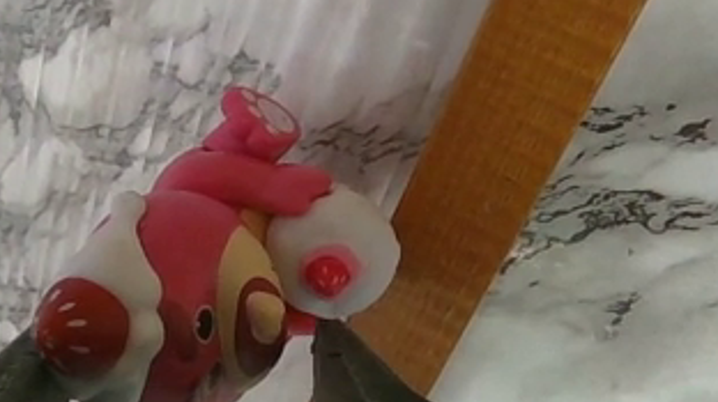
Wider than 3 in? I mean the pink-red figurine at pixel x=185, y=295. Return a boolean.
false
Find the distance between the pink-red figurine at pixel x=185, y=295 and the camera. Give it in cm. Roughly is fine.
13 cm.
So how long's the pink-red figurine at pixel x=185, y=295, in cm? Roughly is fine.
5 cm or so.
